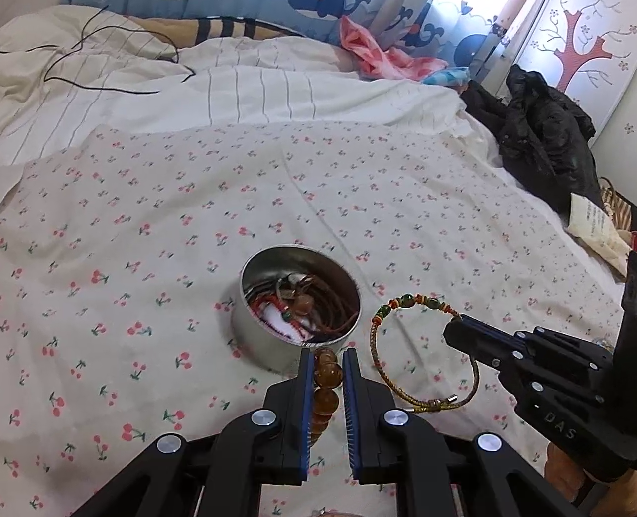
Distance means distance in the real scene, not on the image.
The vector from pixel 284,481 to pixel 277,472 has a length of 4 mm.
The vector from pixel 397,38 to pixel 557,390 has a length of 1172 mm.
The vector from pixel 471,202 to pixel 457,43 has a length of 1006 mm.
Pixel 284,481 appears at a camera distance of 58 mm.
